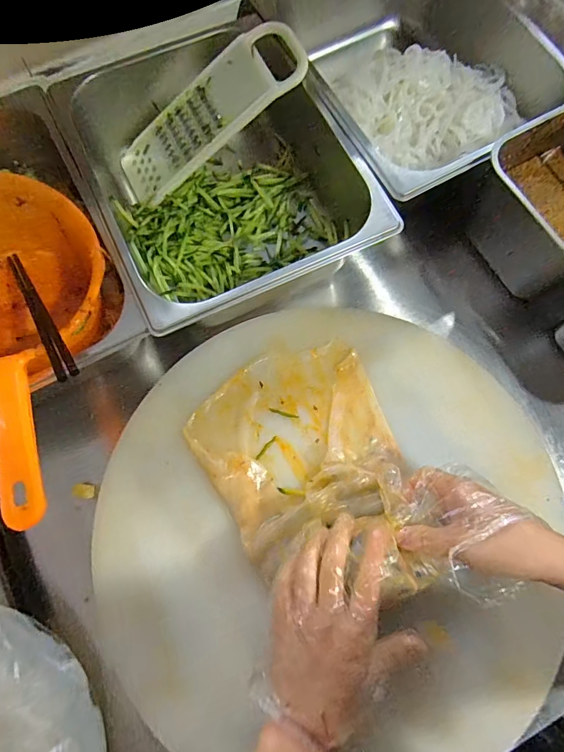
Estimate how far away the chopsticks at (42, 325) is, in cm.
38.2
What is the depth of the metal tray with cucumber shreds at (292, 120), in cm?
46.6
